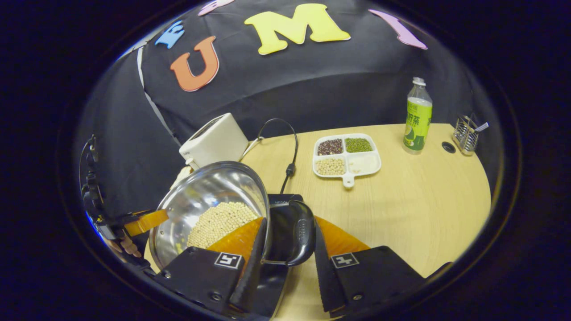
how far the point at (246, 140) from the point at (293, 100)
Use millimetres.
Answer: 252
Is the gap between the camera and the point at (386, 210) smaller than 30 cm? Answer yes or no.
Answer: Yes
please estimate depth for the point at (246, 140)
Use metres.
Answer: 0.529
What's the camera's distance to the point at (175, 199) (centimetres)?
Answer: 22.0
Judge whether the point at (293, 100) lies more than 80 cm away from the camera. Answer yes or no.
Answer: No
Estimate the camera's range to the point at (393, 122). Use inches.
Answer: 18.2
